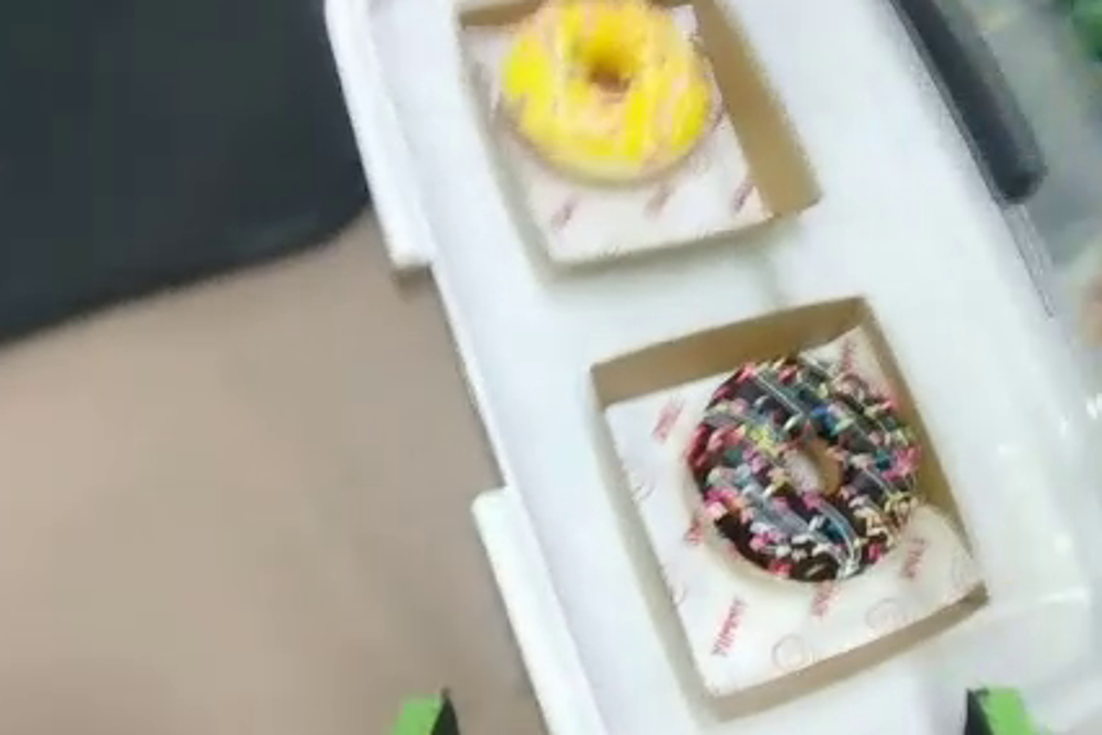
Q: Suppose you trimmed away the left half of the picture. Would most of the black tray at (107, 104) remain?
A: no
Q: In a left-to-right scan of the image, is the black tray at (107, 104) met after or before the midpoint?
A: before
